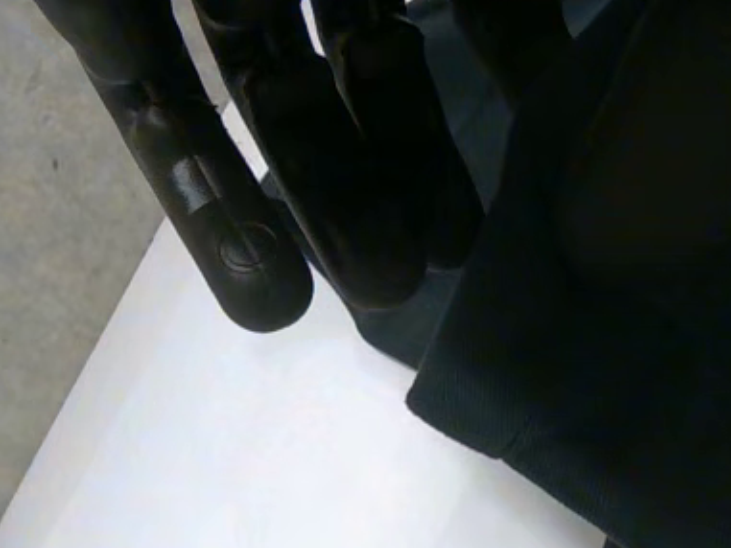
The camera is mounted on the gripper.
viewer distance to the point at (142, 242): 28.4 in
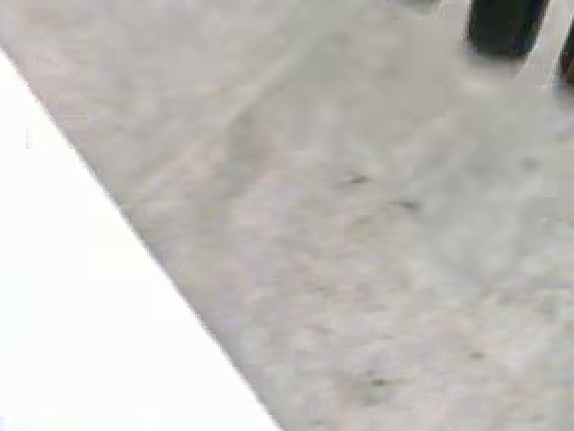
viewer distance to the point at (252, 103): 22.0 in
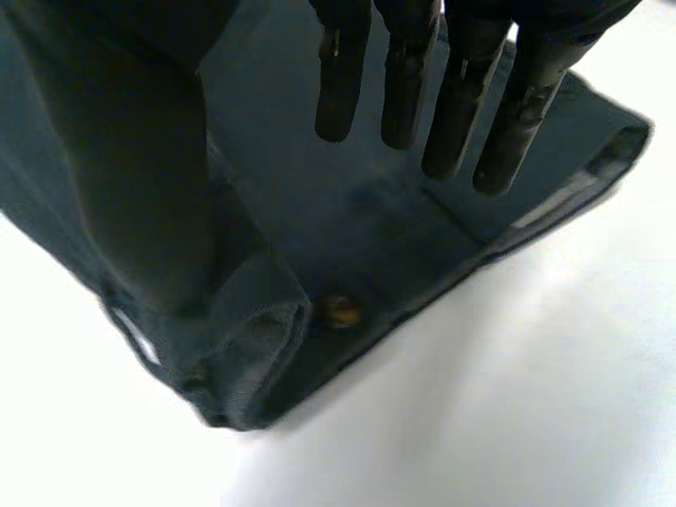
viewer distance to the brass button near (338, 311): 8.5 in
